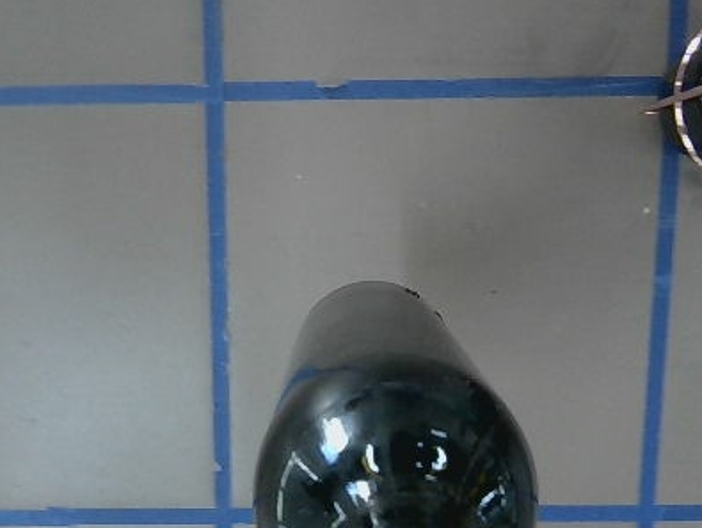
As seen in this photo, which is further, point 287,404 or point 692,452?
point 692,452

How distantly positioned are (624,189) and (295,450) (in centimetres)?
31.2

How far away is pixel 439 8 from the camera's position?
439mm

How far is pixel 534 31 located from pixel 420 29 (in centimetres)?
6.0

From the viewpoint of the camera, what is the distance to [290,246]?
0.453m

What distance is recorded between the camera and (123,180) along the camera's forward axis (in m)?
0.451

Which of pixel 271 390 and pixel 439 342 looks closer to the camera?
pixel 439 342

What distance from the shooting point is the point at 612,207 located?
44.7 cm

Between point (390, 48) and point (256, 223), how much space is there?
116 millimetres

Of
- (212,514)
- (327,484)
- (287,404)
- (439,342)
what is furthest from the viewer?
(212,514)

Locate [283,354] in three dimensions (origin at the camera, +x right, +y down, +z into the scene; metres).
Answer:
(-0.038, 0.051, 0.459)

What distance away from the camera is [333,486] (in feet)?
0.597

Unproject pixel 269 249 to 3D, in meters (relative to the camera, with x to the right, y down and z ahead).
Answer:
(-0.045, -0.008, 0.453)

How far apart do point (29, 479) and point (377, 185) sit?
0.261 metres

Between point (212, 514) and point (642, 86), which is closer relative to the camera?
point (642, 86)

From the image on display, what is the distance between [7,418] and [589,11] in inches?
15.31

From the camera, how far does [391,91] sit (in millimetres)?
444

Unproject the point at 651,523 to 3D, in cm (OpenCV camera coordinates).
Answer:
(17.4, 15.0, 46.4)

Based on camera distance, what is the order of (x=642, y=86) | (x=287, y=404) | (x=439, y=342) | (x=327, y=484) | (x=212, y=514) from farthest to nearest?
(x=212, y=514)
(x=642, y=86)
(x=439, y=342)
(x=287, y=404)
(x=327, y=484)

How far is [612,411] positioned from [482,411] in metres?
0.290

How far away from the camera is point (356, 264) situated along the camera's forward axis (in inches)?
17.82

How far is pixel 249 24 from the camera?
0.442 m

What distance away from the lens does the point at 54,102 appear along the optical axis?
1.469ft
